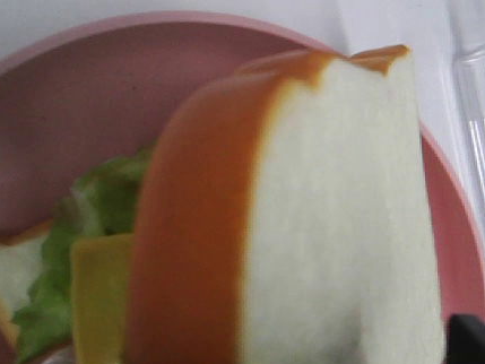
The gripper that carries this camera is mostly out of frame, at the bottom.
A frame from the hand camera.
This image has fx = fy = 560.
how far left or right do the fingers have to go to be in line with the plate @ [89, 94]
left by 0.068 metres
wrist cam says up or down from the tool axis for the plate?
up
